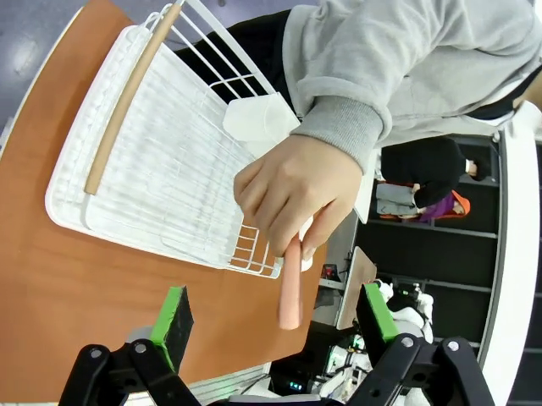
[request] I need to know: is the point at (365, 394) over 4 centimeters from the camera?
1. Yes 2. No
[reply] 1
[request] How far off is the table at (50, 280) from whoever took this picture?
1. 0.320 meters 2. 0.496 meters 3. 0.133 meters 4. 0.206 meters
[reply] 1
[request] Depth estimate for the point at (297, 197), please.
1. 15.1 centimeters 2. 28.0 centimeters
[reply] 2
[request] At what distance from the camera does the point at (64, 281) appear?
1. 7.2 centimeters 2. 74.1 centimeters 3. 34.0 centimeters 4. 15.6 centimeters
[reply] 3
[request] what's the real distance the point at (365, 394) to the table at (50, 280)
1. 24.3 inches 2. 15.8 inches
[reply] 2
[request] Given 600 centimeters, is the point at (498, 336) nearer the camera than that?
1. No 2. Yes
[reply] 2
